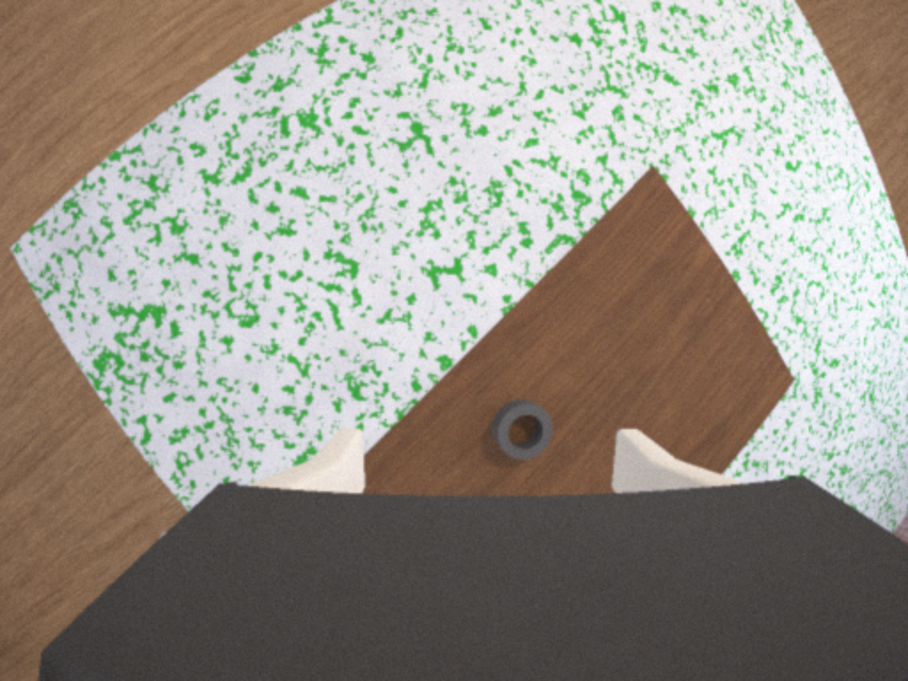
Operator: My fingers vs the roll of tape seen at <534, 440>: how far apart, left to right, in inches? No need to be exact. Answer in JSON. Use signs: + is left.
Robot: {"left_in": -2}
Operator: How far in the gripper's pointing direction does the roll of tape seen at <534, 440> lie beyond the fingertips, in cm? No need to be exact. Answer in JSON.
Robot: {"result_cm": 30}
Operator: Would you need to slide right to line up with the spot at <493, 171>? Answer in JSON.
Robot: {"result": true}
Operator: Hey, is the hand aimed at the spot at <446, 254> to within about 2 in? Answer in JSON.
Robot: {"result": false}
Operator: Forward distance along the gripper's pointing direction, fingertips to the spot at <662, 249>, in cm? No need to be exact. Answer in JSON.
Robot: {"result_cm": 34}
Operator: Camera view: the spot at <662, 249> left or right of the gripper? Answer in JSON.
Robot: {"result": "right"}
